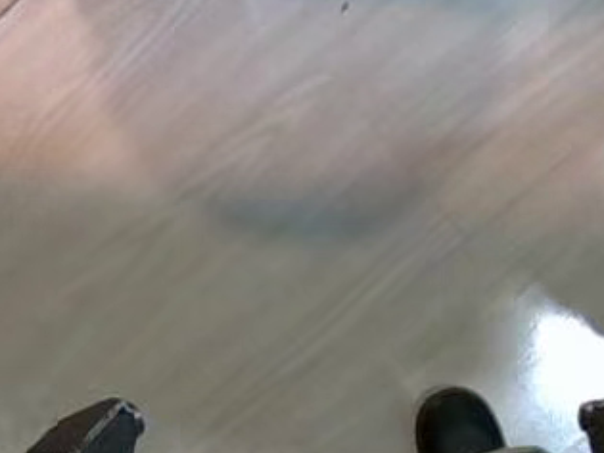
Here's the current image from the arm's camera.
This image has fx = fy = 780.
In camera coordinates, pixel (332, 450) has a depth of 24.3 in.
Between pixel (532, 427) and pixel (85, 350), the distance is 14.3 in.
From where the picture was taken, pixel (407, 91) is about 24.3 in away.
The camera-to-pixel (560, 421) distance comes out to 24.0 in.
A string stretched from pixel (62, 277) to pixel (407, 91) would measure 12.3 in.
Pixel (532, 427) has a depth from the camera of 24.0 in.
